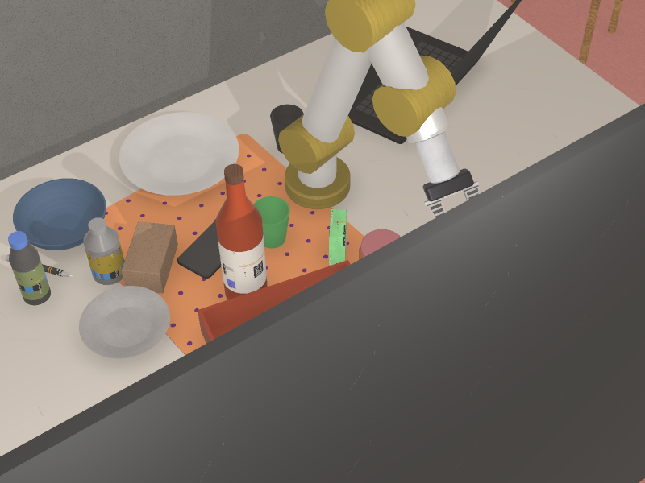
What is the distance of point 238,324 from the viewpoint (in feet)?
5.900

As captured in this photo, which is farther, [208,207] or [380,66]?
[208,207]

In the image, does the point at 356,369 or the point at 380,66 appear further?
the point at 380,66

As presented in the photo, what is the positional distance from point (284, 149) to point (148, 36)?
0.454m

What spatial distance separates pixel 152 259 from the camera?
1828 millimetres

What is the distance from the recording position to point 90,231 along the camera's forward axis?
1.782 m

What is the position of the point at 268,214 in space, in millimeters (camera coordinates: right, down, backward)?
(-100, -50, -1920)

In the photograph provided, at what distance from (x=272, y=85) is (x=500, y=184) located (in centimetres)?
102.2

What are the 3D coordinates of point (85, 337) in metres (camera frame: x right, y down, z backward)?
(-0.400, 0.163, -1.764)

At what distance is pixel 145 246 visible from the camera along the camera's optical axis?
1847 mm

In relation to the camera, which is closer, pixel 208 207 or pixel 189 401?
pixel 189 401

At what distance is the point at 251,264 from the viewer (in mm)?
1742

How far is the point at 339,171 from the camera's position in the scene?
199.3 cm

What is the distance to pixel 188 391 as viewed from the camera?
44.63 inches

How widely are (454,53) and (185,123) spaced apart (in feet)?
1.990

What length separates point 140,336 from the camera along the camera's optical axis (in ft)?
5.848

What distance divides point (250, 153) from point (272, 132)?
0.250 feet
